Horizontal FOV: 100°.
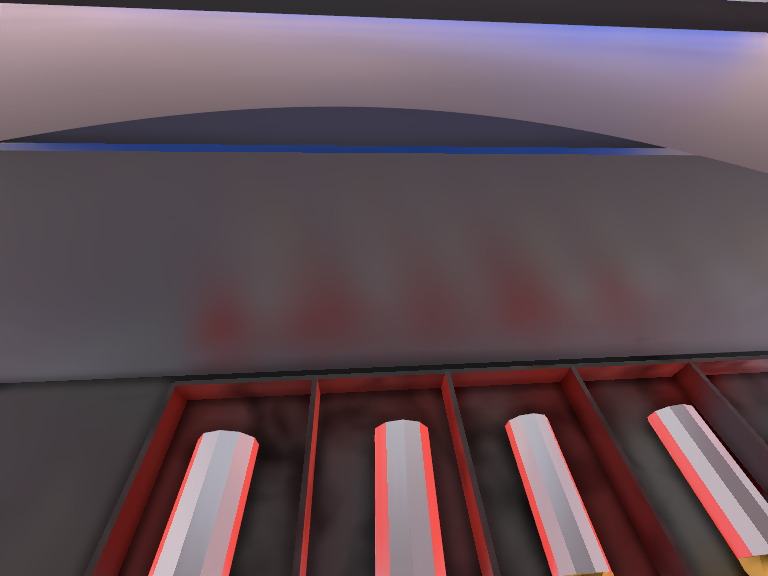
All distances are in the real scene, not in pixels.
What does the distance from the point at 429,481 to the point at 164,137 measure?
0.401 ft

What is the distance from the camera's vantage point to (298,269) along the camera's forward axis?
0.10 meters

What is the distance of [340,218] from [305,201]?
0.01 metres

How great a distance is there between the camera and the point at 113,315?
0.11 m

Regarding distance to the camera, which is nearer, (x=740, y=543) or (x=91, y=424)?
(x=740, y=543)

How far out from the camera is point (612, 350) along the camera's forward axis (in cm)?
15.3

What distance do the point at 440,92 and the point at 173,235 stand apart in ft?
0.32

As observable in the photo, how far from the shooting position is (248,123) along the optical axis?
0.258 ft

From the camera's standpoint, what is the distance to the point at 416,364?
149 mm

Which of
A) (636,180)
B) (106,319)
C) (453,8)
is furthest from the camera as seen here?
(106,319)

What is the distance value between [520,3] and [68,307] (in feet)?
0.52

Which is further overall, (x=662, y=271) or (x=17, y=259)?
(x=662, y=271)

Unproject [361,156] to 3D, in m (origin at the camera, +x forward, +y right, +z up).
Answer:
(0.081, -0.006, 0.033)

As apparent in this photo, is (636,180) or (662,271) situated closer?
(636,180)

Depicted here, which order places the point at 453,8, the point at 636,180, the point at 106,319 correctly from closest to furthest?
the point at 453,8
the point at 636,180
the point at 106,319

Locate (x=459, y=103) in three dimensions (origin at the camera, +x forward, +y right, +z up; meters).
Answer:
(0.019, 0.004, 0.011)

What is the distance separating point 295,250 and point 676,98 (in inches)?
3.60

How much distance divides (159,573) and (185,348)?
72 millimetres

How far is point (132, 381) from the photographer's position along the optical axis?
13.9 centimetres

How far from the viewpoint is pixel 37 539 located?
0.10m

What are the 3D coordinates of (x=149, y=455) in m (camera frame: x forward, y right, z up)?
(0.109, -0.080, -0.057)

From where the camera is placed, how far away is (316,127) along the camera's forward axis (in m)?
0.08

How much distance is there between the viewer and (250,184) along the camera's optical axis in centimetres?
8.4
